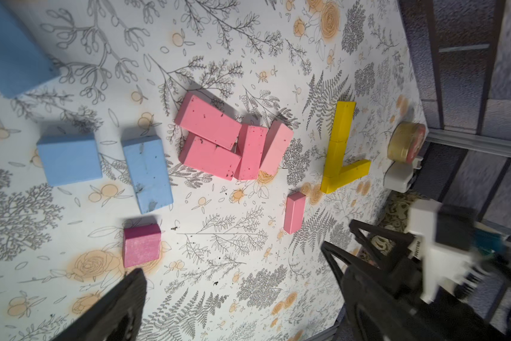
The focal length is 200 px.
Question: If the magenta cube at pixel (142, 238) were moved to the right, would it end up farther from the gripper? Return a boolean.
Answer: false

Question: where is the pink block at pixel (200, 117) relative to the magenta cube at pixel (142, 238) in camera left/right, up/down, forward/back terms? Round it.
Answer: right: 5 cm, up: 10 cm and back: 0 cm

